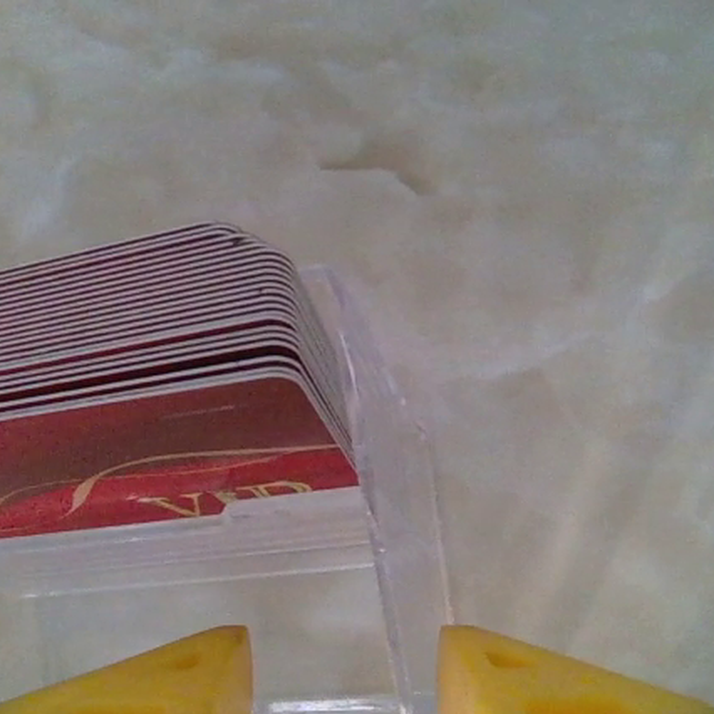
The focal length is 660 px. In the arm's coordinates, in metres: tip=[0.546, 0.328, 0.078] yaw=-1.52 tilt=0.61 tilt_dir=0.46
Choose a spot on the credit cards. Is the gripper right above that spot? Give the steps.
Credit cards: pixel (57, 403)
Spot straight below the gripper: (414, 589)
Gap right in the picture ~ -0.033 m
Gap up in the picture ~ 0.035 m
Picture right, in the arm's axes = (cos(yaw), sin(yaw)) = (cos(-1.52), sin(-1.52)) = (0.051, -0.999)
Picture up, in the arm's axes = (-sin(yaw), cos(yaw)) = (0.999, 0.051)
Move = gap right * picture right + gap up * picture up = -0.033 * (0.051, -0.999) + 0.035 * (0.999, 0.051) = (0.033, 0.035) m
Target = tip + move = (0.546, 0.328) + (0.033, 0.035) = (0.579, 0.363) m
Distance to move = sqrt(0.033**2 + 0.035**2) = 0.048 m
Lined up (within 0.02 m)? 0.048 >= 0.02, so no
